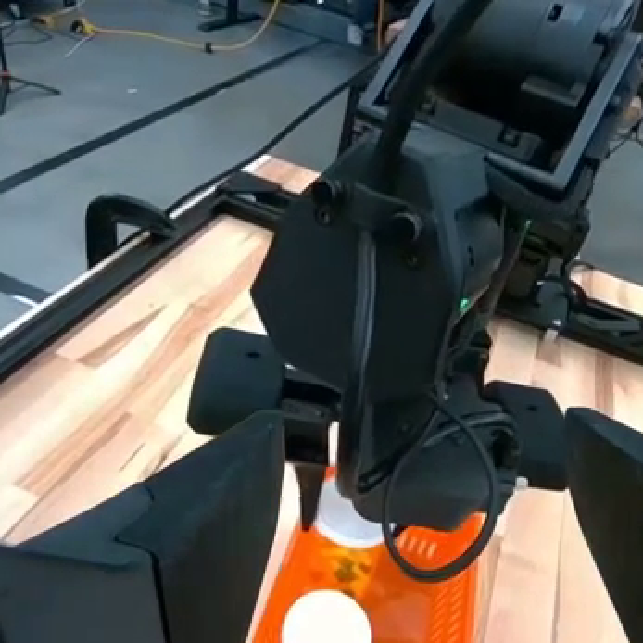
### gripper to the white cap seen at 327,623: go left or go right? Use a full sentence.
Horizontally, the white cap seen at 327,623 is offset from the gripper to the left.

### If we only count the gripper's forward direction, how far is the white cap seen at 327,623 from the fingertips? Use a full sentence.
The white cap seen at 327,623 lies ahead of the gripper tips, along the gripper axis, by 13.8 cm.

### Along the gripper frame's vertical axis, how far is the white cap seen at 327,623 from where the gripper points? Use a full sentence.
Aligning the fingers with the white cap seen at 327,623, as seen in the wrist camera, takes a vertical move of 18.8 cm down.

